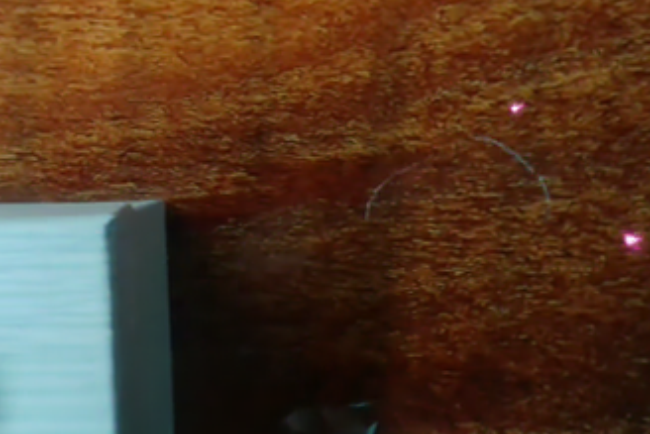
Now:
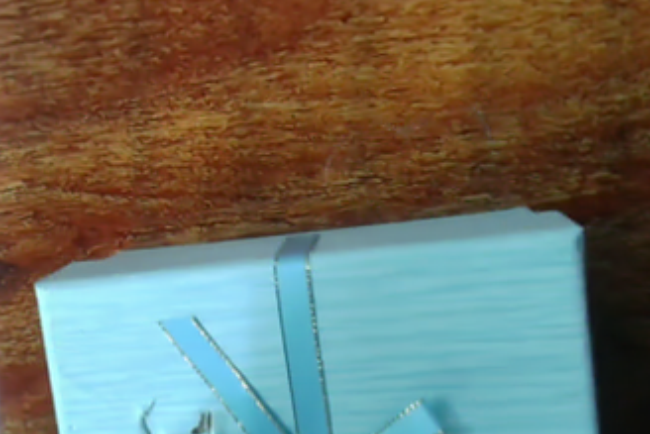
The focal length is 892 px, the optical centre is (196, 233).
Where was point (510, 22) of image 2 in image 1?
[160, 10]
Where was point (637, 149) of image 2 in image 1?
[272, 153]
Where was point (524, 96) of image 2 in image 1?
[171, 86]
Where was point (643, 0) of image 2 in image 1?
out of view
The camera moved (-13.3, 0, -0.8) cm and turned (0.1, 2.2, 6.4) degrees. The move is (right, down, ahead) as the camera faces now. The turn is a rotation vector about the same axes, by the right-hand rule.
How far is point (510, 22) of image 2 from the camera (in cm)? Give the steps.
Same point in image 1: (160, 10)
Lens distortion: small
With the camera's turn undone = (160, 10) rotated by (-0.1, -2.2, -6.4) degrees = (101, 18)
Shift in x = 101 - 510 = -409 px
Pixels from centre = 101 - 196 = -95 px
Depth = (focal length × move right - pixels from centre × move ahead) / shift = (892 × (-13.3) - (-95) × (-0.8)) / (-409) = (-11863.6 - 76) / (-409) = -11939.6 / (-409) = 29.2 cm
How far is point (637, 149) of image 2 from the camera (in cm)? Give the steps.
Same point in image 1: (272, 153)
Lens distortion: small
With the camera's turn undone = (272, 153) rotated by (-0.1, -2.2, -6.4) degrees = (228, 149)
Shift in x = 228 - 637 = -409 px
Pixels from centre = 228 - 196 = 32 px
Depth = (focal length × move right - pixels from centre × move ahead) / shift = (892 × (-13.3) - 32 × (-0.8)) / (-409) = (-11863.6 - (-25.6)) / (-409) = -11838 / (-409) = 28.9 cm
